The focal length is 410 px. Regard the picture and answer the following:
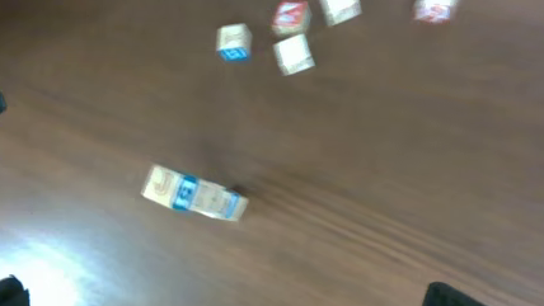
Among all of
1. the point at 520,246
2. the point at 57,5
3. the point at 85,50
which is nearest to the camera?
the point at 520,246

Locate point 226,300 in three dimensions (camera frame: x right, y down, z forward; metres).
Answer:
(-0.051, 0.164, 0.456)

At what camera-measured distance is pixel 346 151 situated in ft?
1.509

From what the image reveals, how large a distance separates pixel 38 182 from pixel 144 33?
0.264 metres

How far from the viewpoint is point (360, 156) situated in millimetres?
455

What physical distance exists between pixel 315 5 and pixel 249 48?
9.5 cm

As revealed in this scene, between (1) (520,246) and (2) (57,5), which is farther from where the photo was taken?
(2) (57,5)

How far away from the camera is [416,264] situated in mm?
418

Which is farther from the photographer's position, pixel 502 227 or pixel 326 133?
pixel 326 133

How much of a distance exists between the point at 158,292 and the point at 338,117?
0.293 m

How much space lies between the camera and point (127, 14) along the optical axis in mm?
588

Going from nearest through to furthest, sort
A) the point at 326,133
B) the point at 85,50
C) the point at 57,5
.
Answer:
1. the point at 326,133
2. the point at 85,50
3. the point at 57,5

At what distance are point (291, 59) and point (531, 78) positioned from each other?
0.235m

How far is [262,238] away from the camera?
46.2 centimetres

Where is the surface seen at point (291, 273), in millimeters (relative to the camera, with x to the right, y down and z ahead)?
(20, 129, 445)

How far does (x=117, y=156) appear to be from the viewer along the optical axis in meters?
0.537

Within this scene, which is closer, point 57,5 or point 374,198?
point 374,198

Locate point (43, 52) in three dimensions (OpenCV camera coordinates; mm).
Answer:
(-364, -161, 618)

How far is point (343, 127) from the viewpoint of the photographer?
1.531 feet

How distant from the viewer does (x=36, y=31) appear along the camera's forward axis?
633 millimetres

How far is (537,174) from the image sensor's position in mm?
410

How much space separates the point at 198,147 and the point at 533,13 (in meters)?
0.382

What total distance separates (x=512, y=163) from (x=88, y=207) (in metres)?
0.491
